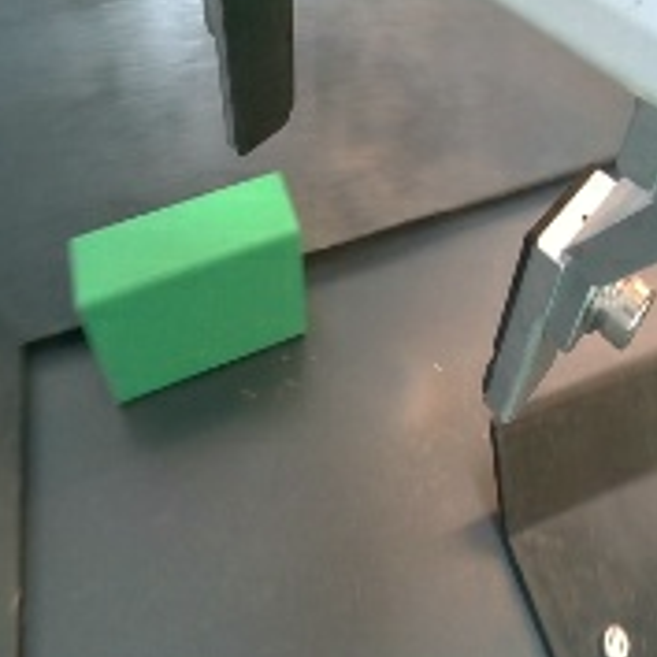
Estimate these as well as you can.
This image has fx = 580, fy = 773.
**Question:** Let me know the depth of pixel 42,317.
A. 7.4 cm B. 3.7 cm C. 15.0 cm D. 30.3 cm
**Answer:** D.

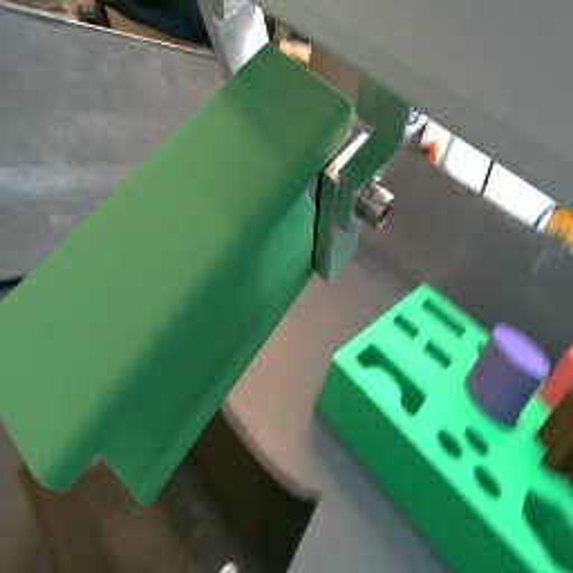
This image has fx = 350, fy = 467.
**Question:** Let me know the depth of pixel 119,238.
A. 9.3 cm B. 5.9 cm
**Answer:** A.

